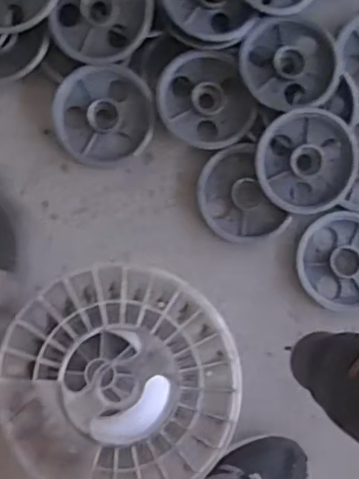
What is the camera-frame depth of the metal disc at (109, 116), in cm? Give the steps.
Edges: (51, 115), (155, 115)
Real size across the view ~ 13.0 cm
Size in pixels = 155 - 51 = 104 px
Focal length ~ 590 px
Depth = focal length * real size / size in pixels = 590 * 13.0 / 104 = 73.8 cm
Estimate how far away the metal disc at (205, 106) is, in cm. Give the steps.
Edges: (155, 104), (256, 104)
Real size across the view ~ 12.4 cm
Size in pixels = 256 - 155 = 101 px
Depth = focal length * real size / size in pixels = 590 * 12.4 / 101 = 72.4 cm
